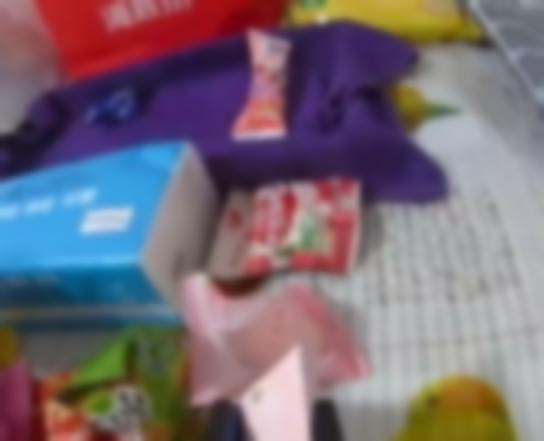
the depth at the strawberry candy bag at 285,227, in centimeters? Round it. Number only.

23

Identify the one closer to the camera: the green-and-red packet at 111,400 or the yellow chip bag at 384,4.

green-and-red packet

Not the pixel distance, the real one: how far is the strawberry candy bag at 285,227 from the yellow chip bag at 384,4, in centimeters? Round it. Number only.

29

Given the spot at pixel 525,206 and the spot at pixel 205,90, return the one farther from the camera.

spot at pixel 205,90

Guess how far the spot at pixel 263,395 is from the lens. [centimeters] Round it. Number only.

11

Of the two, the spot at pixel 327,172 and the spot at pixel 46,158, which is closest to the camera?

spot at pixel 327,172

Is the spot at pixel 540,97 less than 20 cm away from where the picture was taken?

no

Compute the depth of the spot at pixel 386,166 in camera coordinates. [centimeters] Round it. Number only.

25

